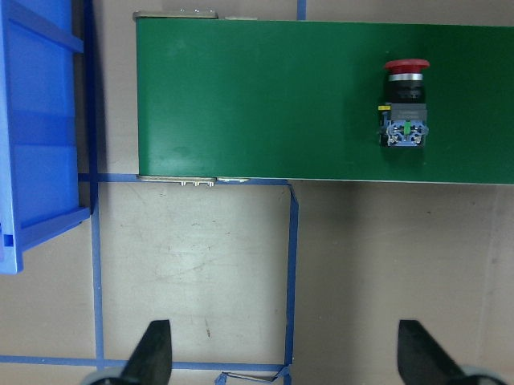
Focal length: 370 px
Does the red-capped button located at <404, 66> lie closer than 10 cm to the tips of the claw? Yes or no? Answer: No
